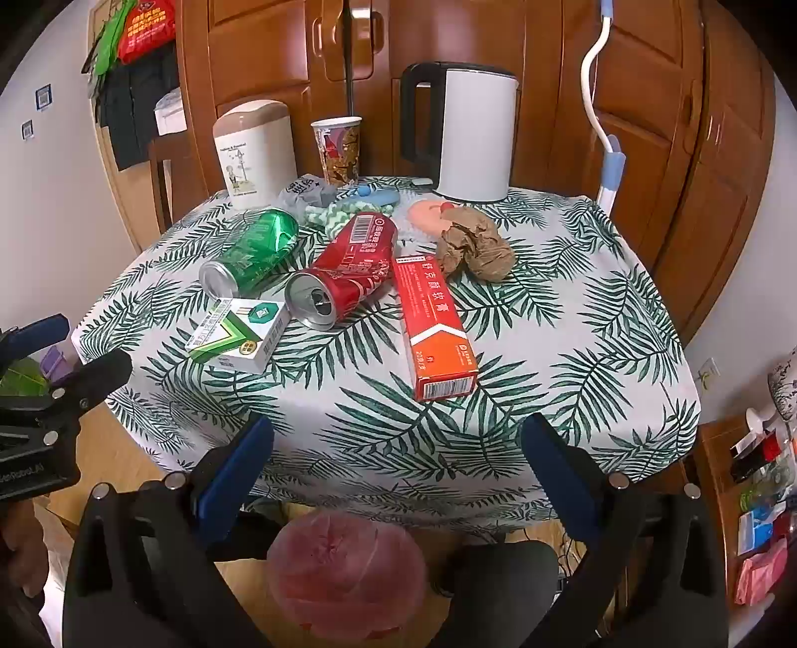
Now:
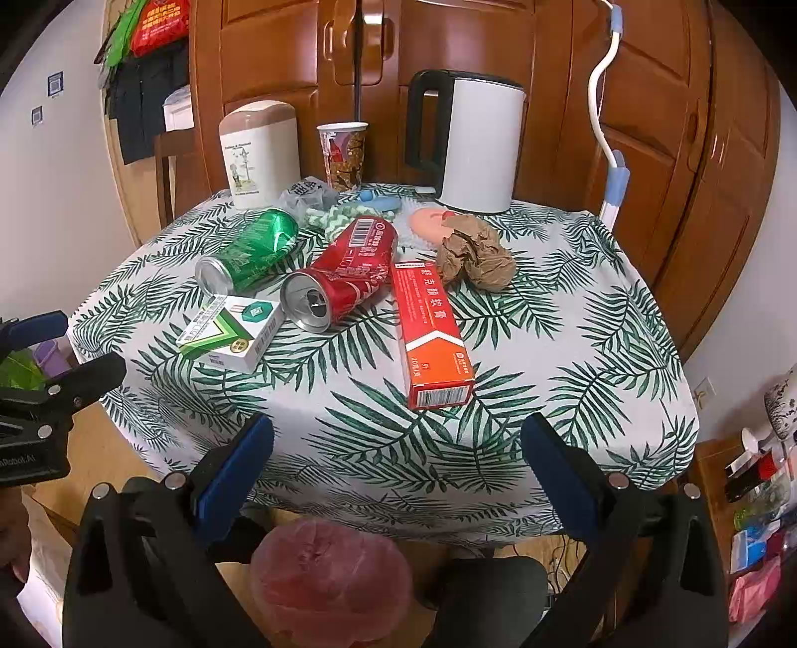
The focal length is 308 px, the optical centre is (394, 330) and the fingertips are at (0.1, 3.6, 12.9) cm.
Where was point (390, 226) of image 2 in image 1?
[389, 221]
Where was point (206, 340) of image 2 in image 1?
[215, 343]
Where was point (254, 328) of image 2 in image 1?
[262, 329]
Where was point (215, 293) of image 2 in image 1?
[220, 296]
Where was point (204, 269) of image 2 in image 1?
[208, 273]
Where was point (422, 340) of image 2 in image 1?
[425, 334]
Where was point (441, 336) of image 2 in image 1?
[444, 329]
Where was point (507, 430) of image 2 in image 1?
[511, 418]
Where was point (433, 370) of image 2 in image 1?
[437, 362]
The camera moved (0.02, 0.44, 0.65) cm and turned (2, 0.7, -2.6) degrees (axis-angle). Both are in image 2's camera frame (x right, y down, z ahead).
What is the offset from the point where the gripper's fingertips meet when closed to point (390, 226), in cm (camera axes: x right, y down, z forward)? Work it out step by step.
In image 1: (389, 221)
Lens distortion: small
Without the rotation = (389, 221) rotated by (-2, -0.7, 2.6) degrees = (390, 233)
Parallax in y = 233 - 226 = 7 px, too small to triangulate
Depth ≈ 30.4 cm
Right of the camera ≈ -0.4 cm
Down from the camera ≈ -10.7 cm
From the fingertips = (right, down, depth) - fingertips = (-0.4, -10.7, 30.4) - (0.1, 3.6, 12.9) = (-0.5, -14.3, 17.5) cm
Between the fingers? no
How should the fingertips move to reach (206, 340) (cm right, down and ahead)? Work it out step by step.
In image 1: (215, 343)
Lens distortion: too large to triangulate
Depth ≈ 21.7 cm
Right of the camera ≈ -15.2 cm
Down from the camera ≈ 0.8 cm
From the fingertips = (right, down, depth) - fingertips = (-15.2, 0.8, 21.7) - (0.1, 3.6, 12.9) = (-15.3, -2.8, 8.8) cm
Between the fingers? no
